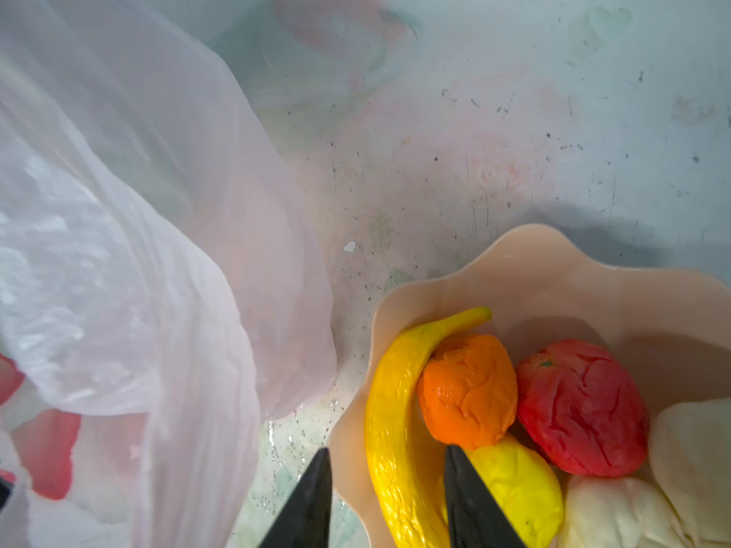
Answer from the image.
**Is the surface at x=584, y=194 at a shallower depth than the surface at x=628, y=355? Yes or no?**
No.

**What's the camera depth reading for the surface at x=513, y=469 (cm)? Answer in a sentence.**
From the lens, the surface at x=513, y=469 is about 16.1 cm away.

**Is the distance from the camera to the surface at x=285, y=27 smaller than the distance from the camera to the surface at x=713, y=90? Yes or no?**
No.

